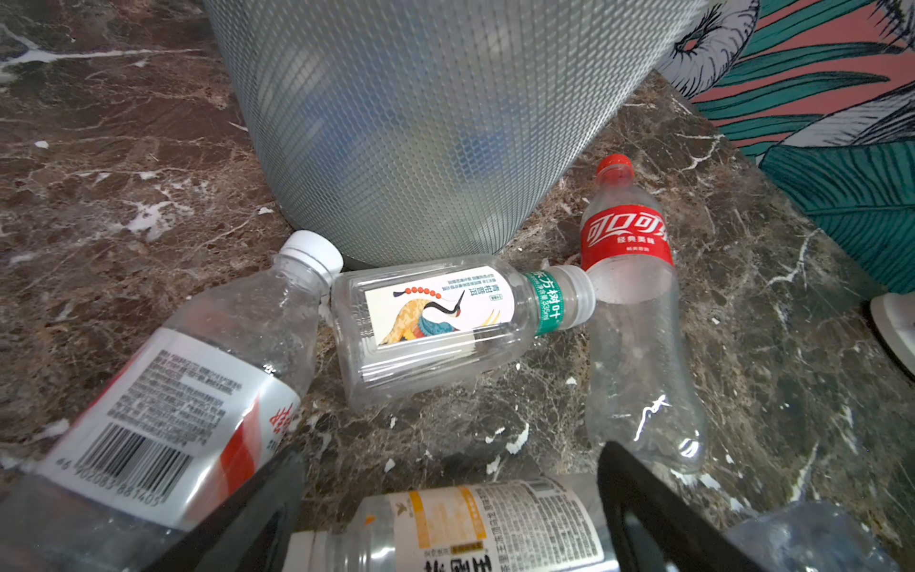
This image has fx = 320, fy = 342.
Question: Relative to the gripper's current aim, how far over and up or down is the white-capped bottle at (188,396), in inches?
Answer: Left 4 inches, up 0 inches

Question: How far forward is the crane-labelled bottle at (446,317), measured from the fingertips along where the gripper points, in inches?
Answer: Approximately 3 inches

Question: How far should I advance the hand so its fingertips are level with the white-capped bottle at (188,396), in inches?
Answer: Approximately 1 inch

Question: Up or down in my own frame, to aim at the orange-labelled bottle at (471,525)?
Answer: Down

